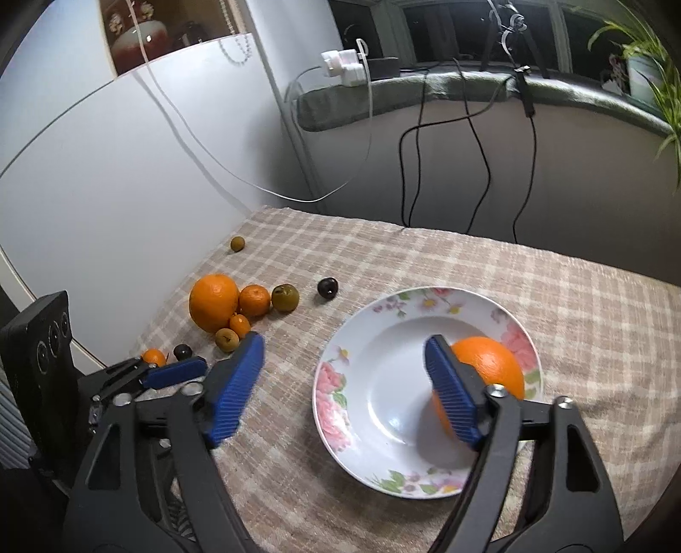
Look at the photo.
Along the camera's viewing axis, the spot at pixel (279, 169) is 55.8cm out.
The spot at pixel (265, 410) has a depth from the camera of 21.4cm.
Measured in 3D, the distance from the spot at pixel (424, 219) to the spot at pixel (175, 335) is 48.6cm.
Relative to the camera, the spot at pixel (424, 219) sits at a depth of 50.1cm.
